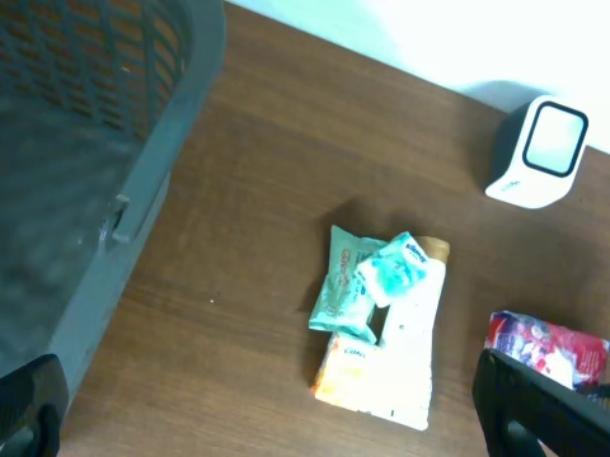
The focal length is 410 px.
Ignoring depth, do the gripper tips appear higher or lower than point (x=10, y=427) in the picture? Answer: higher
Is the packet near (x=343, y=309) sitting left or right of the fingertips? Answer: right
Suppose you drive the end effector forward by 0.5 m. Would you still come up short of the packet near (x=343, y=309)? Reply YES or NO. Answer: NO
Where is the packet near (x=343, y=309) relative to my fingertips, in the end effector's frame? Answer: right: 0.079 m, down: 0.210 m and forward: 0.303 m
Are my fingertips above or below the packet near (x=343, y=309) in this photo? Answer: below
